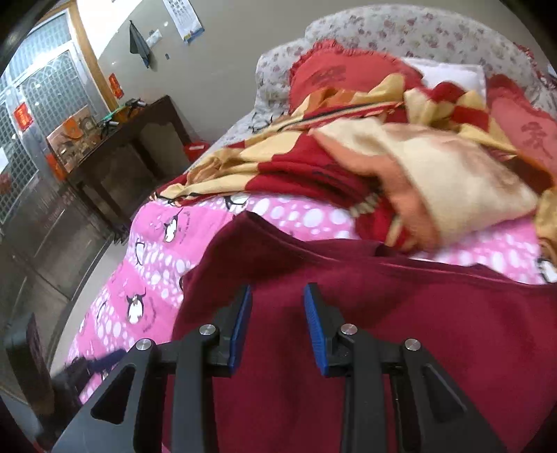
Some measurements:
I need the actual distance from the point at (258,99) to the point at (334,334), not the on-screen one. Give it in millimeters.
Close to 892 mm.
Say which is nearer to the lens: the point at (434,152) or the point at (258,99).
That's the point at (434,152).
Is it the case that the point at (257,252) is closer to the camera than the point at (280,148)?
yes
